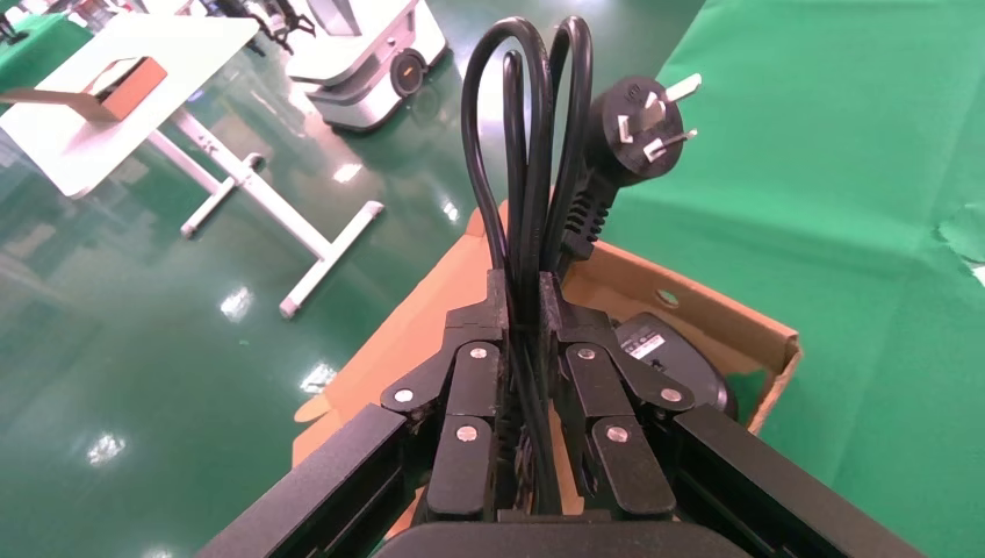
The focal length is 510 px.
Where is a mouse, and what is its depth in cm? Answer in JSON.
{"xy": [680, 362], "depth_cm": 30.8}
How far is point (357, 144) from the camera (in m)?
2.054
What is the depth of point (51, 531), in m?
1.499
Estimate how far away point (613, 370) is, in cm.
11.8
